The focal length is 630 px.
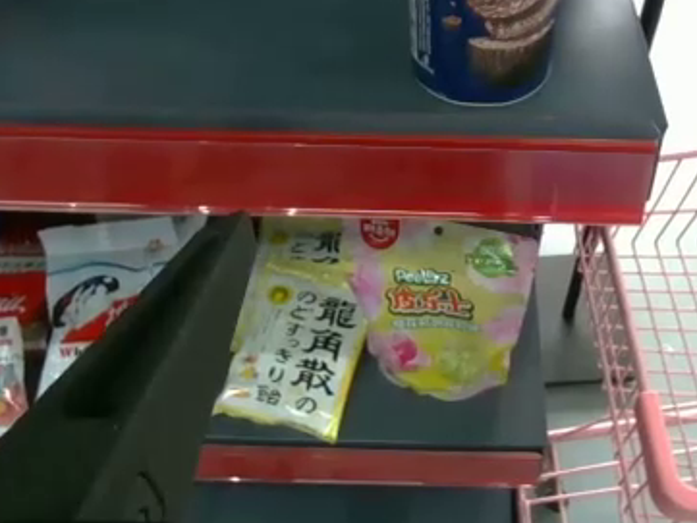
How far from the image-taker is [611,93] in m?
0.266

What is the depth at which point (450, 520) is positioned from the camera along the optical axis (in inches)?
37.41

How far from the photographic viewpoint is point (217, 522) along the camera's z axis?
1.004m

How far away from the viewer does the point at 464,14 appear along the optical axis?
0.778 ft

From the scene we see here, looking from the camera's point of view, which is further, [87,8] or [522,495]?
[522,495]

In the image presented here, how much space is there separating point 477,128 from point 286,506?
864 millimetres

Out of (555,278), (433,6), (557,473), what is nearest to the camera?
(433,6)

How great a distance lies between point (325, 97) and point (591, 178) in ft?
0.407

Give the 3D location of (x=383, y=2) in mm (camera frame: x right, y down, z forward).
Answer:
(19, -138, 333)

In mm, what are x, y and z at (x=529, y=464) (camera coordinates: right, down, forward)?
(180, 201, 607)

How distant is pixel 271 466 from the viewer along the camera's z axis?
657 mm

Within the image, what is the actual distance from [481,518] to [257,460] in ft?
1.486

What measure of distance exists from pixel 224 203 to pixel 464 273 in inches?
10.90

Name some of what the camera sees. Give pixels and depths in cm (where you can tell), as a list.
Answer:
- cart (676, 467)
- shelf (215, 168): 29.3 cm

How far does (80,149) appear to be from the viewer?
0.300 m

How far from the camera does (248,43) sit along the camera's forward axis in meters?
0.320

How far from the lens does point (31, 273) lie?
0.749 metres

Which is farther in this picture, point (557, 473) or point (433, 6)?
point (557, 473)
